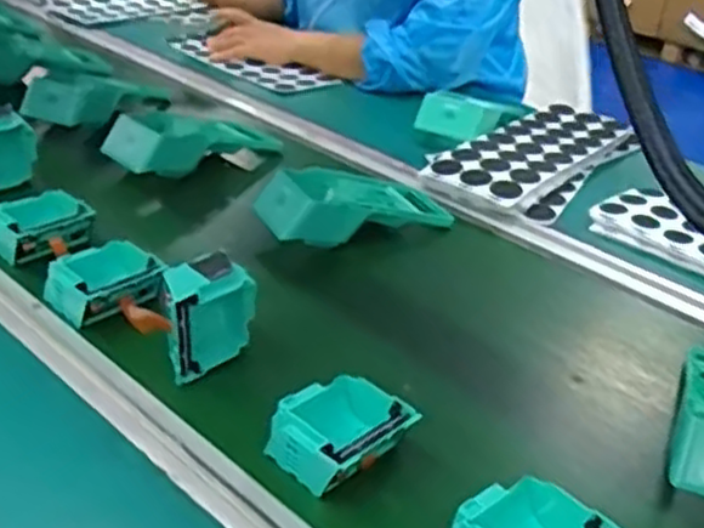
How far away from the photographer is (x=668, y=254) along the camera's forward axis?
0.799 meters

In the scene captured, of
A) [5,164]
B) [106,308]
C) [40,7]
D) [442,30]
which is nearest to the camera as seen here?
[106,308]

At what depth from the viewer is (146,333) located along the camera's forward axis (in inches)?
26.18

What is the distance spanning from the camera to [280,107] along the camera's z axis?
1157 millimetres

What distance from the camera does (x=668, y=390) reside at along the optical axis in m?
0.644

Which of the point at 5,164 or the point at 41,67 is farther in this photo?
the point at 41,67

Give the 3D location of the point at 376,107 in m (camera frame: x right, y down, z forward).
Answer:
(0.034, -0.213, 1.162)

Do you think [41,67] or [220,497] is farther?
[41,67]

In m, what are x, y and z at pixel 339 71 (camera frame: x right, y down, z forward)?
(-0.019, -0.291, 1.289)

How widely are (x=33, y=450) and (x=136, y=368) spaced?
10.88 inches

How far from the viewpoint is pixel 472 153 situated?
938 mm

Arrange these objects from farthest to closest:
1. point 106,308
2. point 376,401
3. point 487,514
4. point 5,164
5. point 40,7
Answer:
point 40,7
point 5,164
point 106,308
point 376,401
point 487,514

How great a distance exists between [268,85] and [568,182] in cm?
47.8

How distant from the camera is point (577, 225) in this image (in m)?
0.848

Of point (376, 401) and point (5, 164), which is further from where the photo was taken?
point (5, 164)

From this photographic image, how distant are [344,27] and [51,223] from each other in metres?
0.727

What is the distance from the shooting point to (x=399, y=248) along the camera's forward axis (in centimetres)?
82.1

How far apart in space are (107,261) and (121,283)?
30 millimetres

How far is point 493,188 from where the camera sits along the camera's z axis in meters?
0.884

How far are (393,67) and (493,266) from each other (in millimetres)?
457

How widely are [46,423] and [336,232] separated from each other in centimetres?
34.5

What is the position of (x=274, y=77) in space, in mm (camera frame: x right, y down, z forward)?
(-110, -269, 1232)

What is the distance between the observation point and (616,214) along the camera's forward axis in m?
0.854
